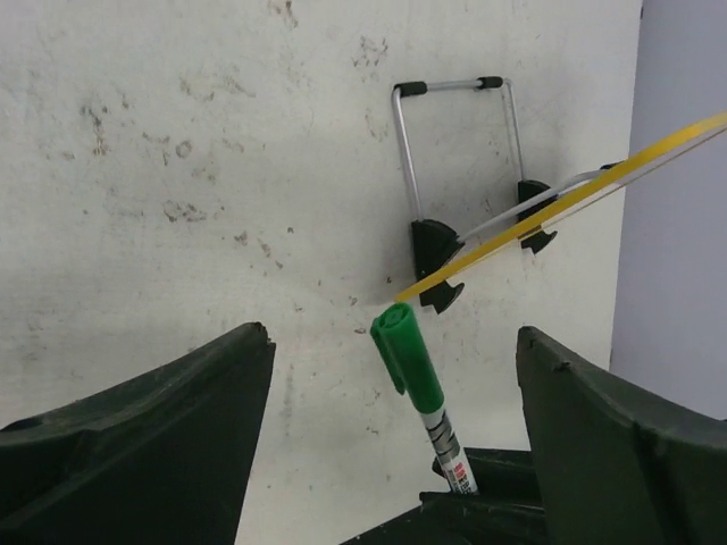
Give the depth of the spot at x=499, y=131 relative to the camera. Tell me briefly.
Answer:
Somewhere near 450 millimetres.
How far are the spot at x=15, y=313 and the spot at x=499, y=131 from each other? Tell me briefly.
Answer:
Close to 388 millimetres.
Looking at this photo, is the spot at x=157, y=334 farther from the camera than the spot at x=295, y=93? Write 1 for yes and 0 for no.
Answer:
0
